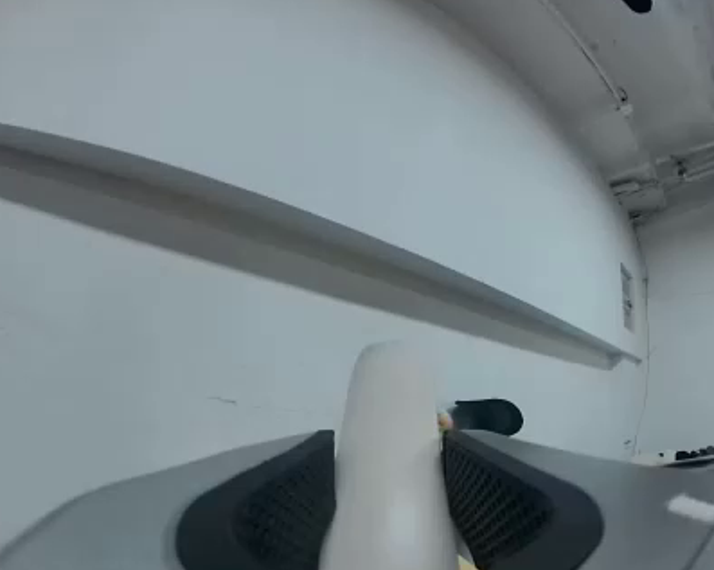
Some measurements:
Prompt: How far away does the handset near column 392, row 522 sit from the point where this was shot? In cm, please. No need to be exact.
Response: 8 centimetres

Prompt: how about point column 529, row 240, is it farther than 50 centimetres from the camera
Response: Yes

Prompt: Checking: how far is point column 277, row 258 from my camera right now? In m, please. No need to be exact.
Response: 0.82 metres

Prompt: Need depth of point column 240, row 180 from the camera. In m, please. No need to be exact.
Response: 0.64 metres

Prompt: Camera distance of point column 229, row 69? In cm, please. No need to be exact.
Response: 68 centimetres

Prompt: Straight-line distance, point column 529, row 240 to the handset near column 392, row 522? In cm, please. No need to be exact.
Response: 134 centimetres

